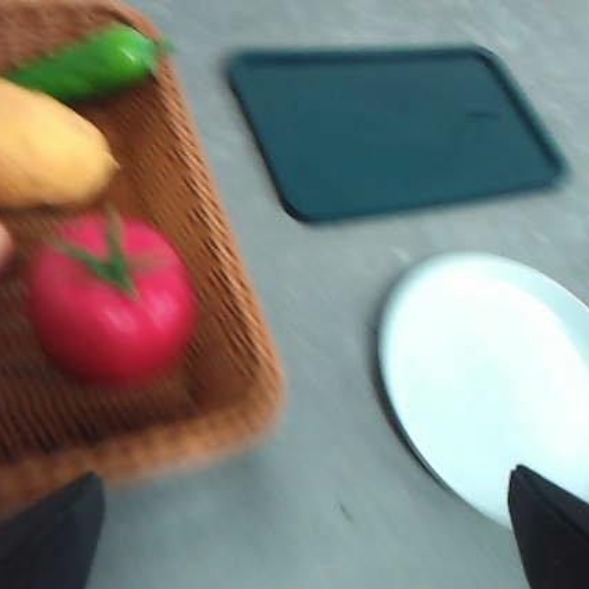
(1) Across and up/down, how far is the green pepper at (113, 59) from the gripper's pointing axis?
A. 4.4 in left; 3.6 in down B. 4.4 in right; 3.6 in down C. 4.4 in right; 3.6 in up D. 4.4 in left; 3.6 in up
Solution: D
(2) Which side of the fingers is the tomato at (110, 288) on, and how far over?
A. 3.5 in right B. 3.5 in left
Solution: B
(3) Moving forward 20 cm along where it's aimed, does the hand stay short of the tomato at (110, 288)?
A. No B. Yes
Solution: A
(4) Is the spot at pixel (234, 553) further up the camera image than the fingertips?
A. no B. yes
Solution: A
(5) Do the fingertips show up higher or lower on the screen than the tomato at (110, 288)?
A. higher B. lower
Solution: B
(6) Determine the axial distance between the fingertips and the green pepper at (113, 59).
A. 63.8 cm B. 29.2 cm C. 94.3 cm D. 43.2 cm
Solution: B
